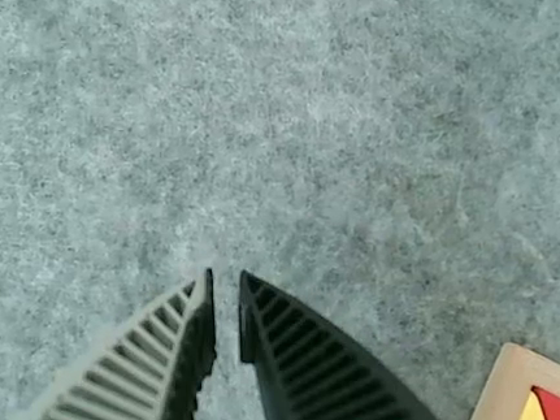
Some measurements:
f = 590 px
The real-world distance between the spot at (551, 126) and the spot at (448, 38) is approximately four centimetres.
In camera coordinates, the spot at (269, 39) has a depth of nineteen centimetres.
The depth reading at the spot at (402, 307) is eighteen centimetres.
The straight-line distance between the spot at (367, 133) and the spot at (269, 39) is four centimetres.
